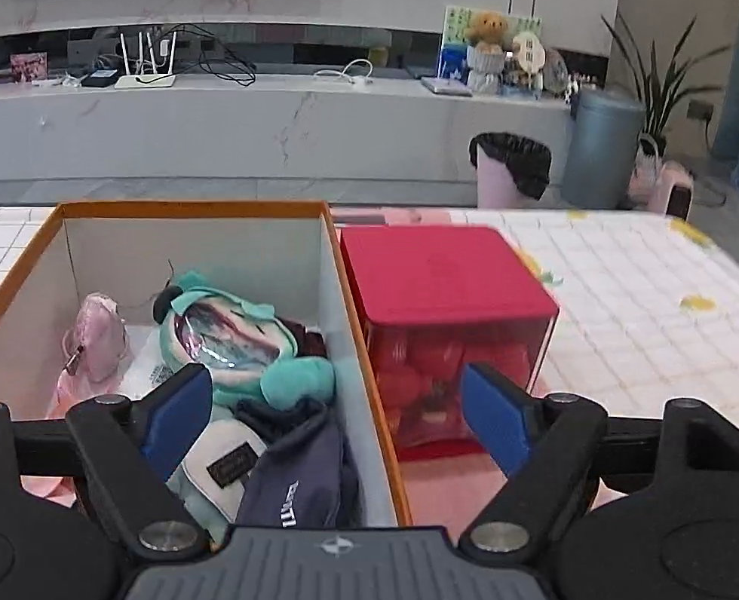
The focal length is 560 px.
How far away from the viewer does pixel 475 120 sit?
1.789m

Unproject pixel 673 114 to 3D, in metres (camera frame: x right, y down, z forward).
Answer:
(1.393, -0.794, 2.186)

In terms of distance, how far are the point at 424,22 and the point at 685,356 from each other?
1.696 meters

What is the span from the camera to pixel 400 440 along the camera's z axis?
35.4 cm

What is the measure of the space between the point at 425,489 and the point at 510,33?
1.899m

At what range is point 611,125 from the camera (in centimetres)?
165.2

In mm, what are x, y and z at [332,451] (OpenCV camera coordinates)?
(-20, 84, 303)

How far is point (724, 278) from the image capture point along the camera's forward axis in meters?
0.608

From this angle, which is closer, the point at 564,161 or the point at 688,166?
the point at 564,161

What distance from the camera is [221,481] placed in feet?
0.942

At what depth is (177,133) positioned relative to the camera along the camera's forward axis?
1.647 metres

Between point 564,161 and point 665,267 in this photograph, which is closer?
point 665,267

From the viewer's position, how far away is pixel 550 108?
1.800 m

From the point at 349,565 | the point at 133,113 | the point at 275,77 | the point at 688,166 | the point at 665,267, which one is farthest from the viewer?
the point at 688,166

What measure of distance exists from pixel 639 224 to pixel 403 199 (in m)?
1.086

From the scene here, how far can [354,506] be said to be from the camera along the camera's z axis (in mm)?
283

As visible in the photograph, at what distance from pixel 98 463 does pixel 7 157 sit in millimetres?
1957

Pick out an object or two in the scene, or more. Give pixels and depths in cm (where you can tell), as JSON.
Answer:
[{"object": "white pouch", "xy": [221, 460], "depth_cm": 29.5}, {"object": "teal plush", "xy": [251, 339], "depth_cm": 39.0}, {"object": "red-lidded clear box", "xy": [440, 279]}, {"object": "pink mini bag", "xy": [100, 339], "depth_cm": 35.9}, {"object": "orange box", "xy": [183, 209], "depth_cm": 40.0}, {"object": "navy cloth", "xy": [304, 482], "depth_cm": 28.4}]
